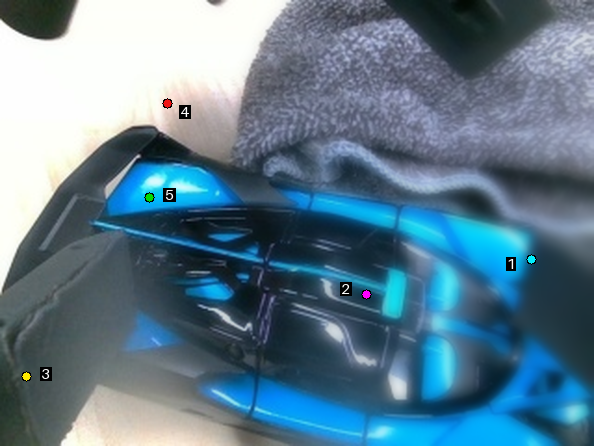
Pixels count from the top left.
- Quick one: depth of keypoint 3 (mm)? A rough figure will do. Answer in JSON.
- {"value_mm": 53}
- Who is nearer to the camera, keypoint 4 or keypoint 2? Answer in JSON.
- {"value": "keypoint 2"}
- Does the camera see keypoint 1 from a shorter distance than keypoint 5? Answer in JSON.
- {"value": true}
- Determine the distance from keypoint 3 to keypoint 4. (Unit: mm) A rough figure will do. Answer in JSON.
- {"value_mm": 142}
